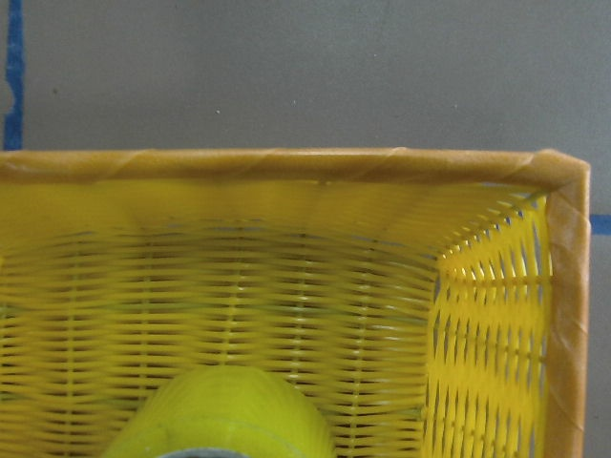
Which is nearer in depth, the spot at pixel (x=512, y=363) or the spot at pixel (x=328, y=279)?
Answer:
spot at pixel (x=512, y=363)
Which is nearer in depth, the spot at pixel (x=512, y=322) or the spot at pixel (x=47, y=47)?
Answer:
spot at pixel (x=512, y=322)
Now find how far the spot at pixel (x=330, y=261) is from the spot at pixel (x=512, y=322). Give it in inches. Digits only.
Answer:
3.2
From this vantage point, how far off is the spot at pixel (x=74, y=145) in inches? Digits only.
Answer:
8.7
